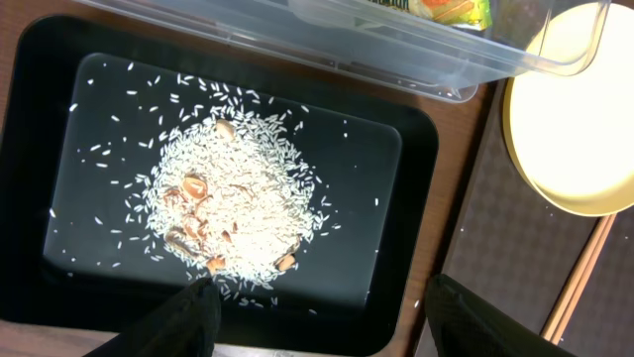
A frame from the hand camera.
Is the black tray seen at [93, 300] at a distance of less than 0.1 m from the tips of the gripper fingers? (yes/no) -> no
